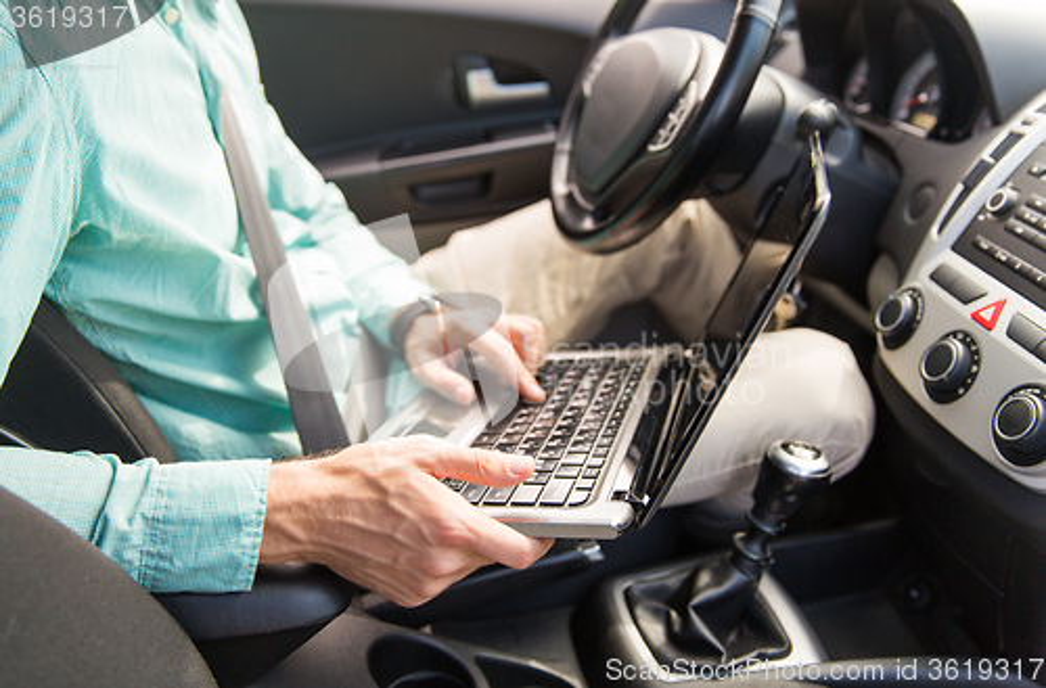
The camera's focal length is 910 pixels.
Question: I'm curious how long the laptop screen is.
A: 34.9 cm
B: 20.8 cm
Answer: A

Question: The gear shift lever at (733, 578) — real length?
A: 11.6 cm
B: 21.5 cm
C: 6.3 cm
D: 39.8 cm
Answer: B

Question: Work out how far the seat belt at (283, 304) is from the gear shift lever at (733, 578).
A: 44.1 cm
B: 30.1 cm
Answer: A

Question: Distance of the laptop screen from the lens?
A: 36.8 cm
B: 79.3 cm
Answer: B

